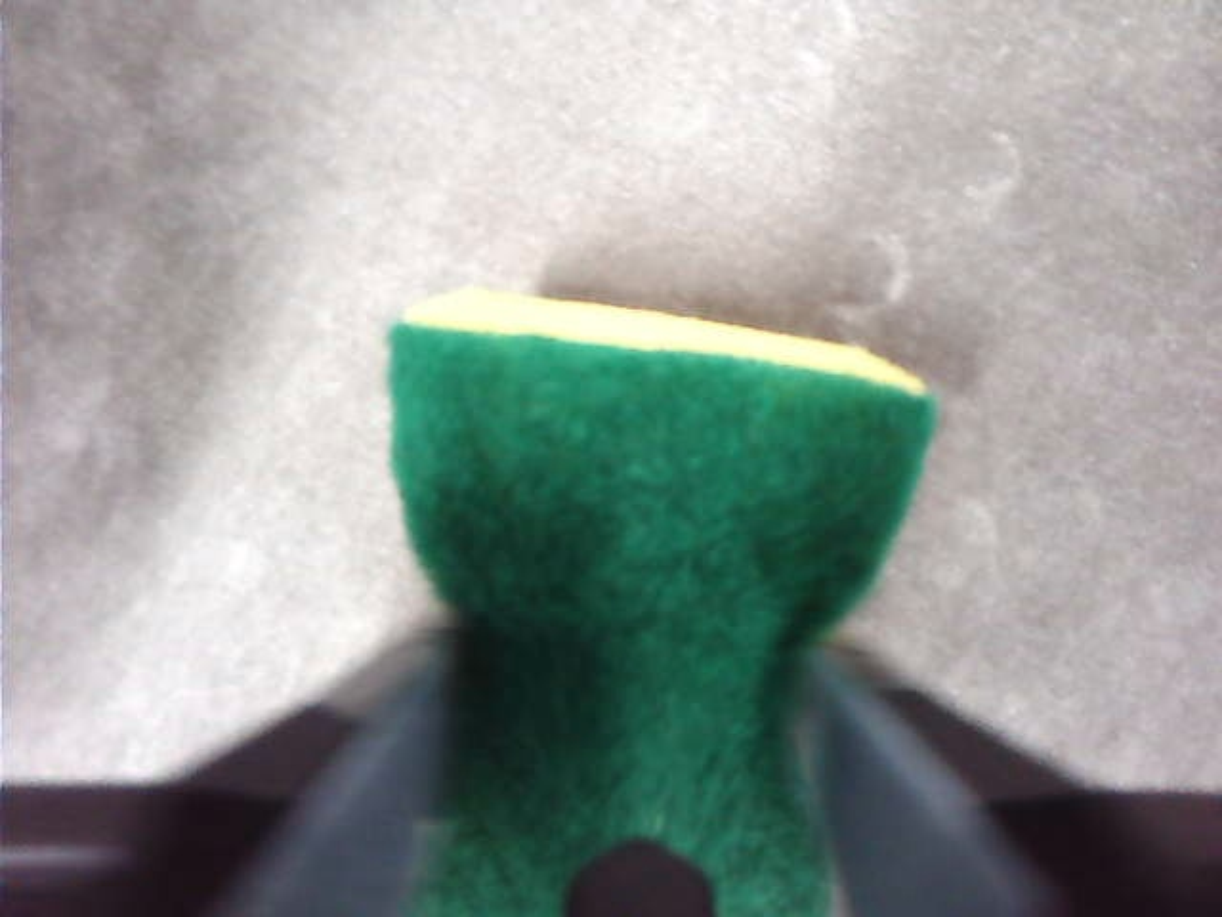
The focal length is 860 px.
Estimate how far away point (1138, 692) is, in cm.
13.7
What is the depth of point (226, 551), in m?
0.151
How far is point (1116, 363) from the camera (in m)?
0.136
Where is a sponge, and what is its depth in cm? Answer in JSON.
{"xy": [652, 497], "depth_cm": 12.1}
